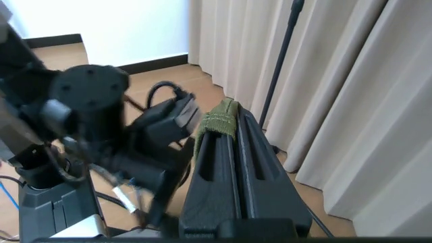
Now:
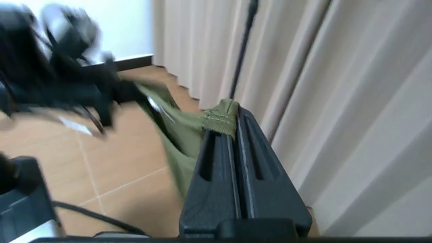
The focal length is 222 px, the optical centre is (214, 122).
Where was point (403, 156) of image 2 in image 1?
out of view
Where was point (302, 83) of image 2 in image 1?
[349, 85]
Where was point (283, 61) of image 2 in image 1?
[327, 61]
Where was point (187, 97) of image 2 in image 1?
[221, 96]
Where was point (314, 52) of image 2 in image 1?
[364, 51]
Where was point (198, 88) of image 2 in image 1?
[233, 87]
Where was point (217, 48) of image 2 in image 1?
[254, 48]
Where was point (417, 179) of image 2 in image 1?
out of view
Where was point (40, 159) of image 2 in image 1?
hidden
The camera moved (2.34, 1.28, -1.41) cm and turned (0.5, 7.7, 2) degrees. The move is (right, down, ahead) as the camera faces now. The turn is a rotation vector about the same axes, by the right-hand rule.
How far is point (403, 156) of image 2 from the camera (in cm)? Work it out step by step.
Same point in image 1: out of view, so can't triangulate
Depth by eye ≈ 69.6 cm
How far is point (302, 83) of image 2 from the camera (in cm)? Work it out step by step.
Same point in image 1: (349, 85)
Lens distortion: small
With the camera's turn undone = (349, 85) rotated by (-0.5, -7.7, -2) degrees = (310, 86)
Shift in x = 310 - 302 = 8 px, too small to triangulate
Depth by eye ≈ 83.1 cm
